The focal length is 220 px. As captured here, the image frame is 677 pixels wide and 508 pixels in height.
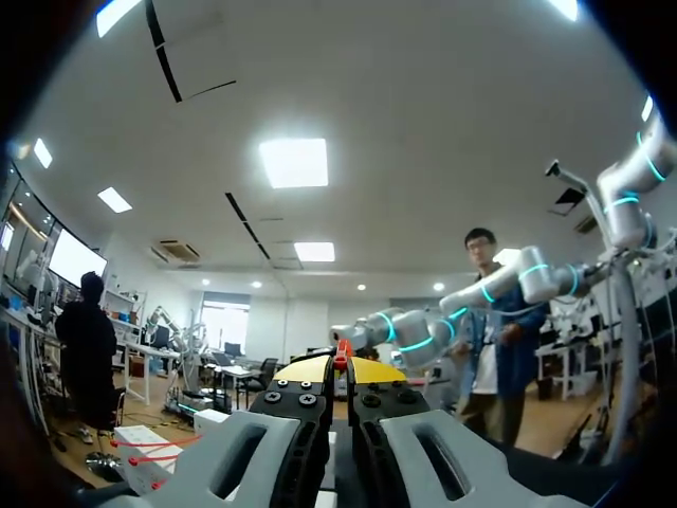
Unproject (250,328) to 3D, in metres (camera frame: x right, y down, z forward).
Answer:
(-2.398, 1.716, 5.227)

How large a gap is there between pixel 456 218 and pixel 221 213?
310.0cm

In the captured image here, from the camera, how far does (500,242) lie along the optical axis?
3197 millimetres

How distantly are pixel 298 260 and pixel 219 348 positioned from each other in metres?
3.623

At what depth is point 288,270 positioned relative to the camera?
4.185 m

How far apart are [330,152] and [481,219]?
7.319 feet

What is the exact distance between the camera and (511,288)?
652 millimetres

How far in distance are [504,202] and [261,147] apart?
2.834 meters

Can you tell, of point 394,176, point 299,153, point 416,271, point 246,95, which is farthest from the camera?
point 416,271

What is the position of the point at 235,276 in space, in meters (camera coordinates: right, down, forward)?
(-2.331, 0.323, 4.431)

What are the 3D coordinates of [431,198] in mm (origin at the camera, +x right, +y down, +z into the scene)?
(999, -724, 2358)

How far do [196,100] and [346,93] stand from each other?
3.957ft

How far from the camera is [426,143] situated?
1673mm

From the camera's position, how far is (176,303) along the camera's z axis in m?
4.608

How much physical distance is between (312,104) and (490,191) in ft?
6.927

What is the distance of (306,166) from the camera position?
1940 millimetres

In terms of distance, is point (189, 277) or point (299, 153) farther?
point (189, 277)

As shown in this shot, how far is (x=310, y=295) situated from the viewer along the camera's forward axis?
542.1 cm

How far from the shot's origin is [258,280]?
15.163 feet

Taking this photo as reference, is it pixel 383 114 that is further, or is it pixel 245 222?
pixel 245 222

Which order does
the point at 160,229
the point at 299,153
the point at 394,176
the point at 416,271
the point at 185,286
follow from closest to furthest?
the point at 299,153 < the point at 394,176 < the point at 160,229 < the point at 416,271 < the point at 185,286

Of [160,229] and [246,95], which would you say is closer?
[246,95]

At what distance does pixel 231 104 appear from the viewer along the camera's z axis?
1266 mm
